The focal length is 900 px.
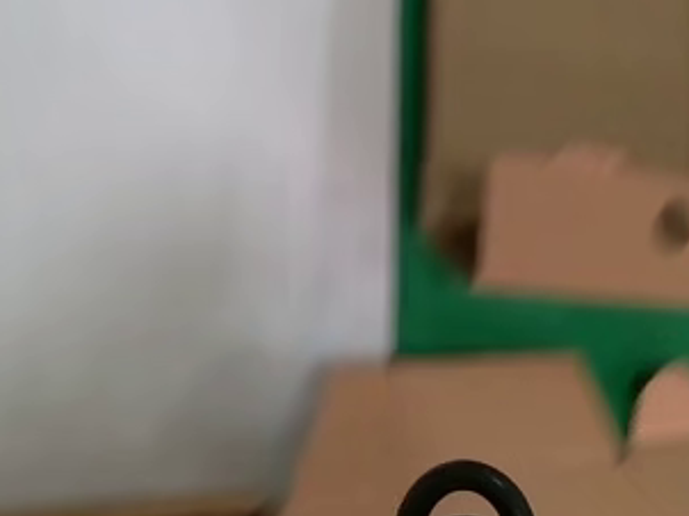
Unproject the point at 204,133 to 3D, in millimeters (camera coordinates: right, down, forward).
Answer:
(-54, -48, 355)

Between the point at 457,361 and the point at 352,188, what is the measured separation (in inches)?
3.27

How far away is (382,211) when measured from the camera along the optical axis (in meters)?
0.371

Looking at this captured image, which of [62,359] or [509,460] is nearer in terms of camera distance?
[62,359]

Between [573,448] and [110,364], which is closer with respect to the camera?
[110,364]

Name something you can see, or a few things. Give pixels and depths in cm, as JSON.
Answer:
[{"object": "holed box", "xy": [637, 23], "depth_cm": 42.6}]

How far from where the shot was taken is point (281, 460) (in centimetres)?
34.4

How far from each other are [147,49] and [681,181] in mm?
216

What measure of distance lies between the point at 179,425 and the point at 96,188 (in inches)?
3.67

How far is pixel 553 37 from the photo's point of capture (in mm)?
412

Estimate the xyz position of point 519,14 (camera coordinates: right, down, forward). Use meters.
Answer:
(0.080, -0.112, 0.408)

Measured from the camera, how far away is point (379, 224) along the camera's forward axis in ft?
1.214

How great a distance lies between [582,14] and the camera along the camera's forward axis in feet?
1.373

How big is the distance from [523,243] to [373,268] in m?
0.066

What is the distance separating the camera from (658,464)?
39.1 cm

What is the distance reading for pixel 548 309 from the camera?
392mm

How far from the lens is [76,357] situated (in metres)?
0.329

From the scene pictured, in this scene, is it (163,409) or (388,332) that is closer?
(163,409)
